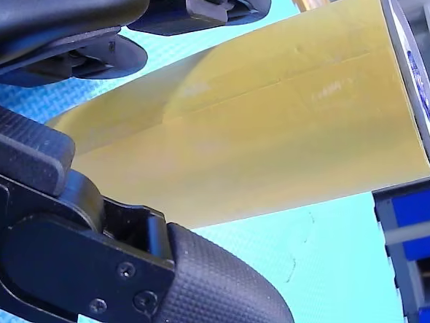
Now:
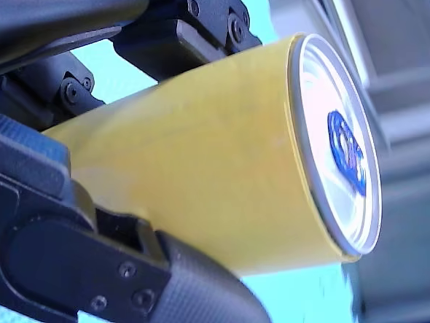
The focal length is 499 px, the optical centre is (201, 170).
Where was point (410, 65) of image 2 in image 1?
out of view
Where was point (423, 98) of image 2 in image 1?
out of view
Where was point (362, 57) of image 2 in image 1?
out of view
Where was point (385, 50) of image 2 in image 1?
out of view
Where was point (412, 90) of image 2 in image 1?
out of view
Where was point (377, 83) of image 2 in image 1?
out of view
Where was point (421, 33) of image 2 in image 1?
out of view
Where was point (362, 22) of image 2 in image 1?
out of view
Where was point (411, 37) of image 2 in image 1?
out of view
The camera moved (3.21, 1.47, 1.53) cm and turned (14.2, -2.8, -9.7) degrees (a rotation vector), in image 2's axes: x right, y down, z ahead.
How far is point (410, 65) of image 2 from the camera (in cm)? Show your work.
Same point in image 1: out of view, so can't triangulate
Depth ≈ 214.2 cm
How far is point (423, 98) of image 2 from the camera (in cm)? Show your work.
Same point in image 1: out of view, so can't triangulate
Depth ≈ 215.6 cm
